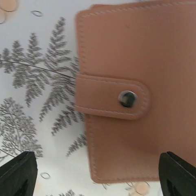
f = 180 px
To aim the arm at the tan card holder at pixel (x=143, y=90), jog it three centimetres right and three centimetres up.
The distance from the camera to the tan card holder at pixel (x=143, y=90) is ten centimetres.
